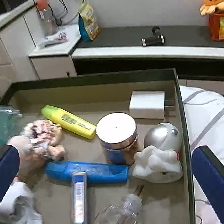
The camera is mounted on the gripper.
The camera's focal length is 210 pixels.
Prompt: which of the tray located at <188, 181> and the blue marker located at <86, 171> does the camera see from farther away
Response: blue marker

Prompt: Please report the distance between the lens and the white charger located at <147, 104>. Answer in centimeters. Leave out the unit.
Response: 28.0

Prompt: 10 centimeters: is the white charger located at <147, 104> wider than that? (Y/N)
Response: N.

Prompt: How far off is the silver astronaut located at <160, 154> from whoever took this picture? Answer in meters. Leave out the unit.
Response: 0.186

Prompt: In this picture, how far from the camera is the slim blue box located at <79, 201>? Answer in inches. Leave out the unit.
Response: 7.4

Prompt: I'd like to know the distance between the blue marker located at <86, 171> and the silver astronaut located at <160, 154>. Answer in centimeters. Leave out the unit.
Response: 9.1

